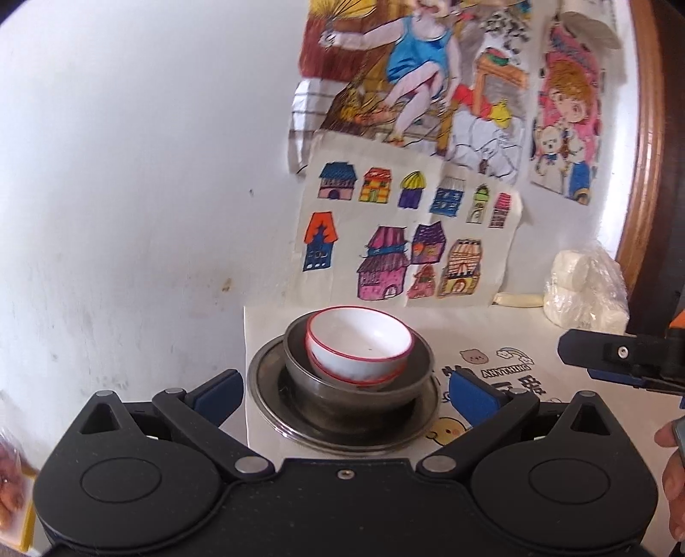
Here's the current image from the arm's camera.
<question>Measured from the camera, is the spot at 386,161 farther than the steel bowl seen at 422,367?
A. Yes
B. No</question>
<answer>A. Yes</answer>
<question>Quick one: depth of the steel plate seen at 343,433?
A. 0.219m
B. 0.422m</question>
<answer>A. 0.219m</answer>
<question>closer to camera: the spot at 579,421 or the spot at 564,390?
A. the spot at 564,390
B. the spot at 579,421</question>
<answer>B. the spot at 579,421</answer>
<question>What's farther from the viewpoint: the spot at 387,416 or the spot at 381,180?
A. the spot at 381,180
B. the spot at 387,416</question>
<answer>A. the spot at 381,180</answer>
